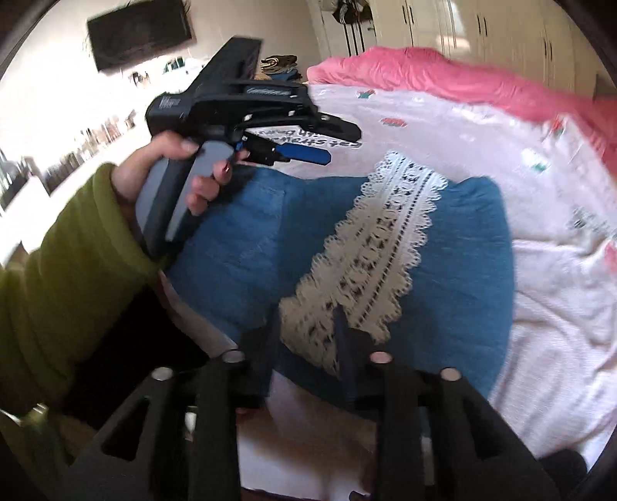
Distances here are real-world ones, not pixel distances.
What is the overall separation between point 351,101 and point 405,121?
0.20 meters

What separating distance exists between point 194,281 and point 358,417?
0.17 meters

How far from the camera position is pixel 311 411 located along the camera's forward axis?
0.439 ft

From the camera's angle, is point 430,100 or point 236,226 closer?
point 236,226

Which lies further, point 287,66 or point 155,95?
point 287,66

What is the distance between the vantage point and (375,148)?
33.0 centimetres

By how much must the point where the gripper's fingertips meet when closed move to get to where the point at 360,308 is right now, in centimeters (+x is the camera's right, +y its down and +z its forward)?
(3.5, 0.0, 2.4)

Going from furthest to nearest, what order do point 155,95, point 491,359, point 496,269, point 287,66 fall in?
point 287,66
point 155,95
point 496,269
point 491,359

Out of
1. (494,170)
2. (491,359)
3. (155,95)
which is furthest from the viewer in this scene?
(155,95)

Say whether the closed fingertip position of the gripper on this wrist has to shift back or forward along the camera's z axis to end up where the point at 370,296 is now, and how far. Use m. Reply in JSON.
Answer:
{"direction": "forward", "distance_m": 0.027}

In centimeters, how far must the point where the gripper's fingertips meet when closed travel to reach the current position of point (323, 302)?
3.2

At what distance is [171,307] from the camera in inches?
8.74

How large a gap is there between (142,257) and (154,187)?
0.187 ft

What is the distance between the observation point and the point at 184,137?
148mm

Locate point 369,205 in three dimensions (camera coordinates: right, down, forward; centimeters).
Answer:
(5.5, -4.2, 19.8)

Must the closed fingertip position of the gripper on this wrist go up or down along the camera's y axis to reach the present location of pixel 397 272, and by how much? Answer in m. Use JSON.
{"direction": "up", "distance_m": 0.023}

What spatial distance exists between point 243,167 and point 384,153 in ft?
0.67

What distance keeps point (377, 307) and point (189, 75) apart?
5.446ft

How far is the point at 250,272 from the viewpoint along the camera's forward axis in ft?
0.62

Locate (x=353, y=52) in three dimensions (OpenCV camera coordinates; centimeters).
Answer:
(64.5, -279.2, 234.4)

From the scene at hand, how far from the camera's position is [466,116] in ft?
1.38

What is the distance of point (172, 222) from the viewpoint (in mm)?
161

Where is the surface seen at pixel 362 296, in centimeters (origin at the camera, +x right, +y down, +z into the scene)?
(3.8, 2.9, 15.7)

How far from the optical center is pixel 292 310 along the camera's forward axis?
16.1cm

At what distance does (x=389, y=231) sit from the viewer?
0.585 ft

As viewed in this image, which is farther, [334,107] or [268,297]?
[334,107]

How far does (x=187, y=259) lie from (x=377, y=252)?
17.5 cm
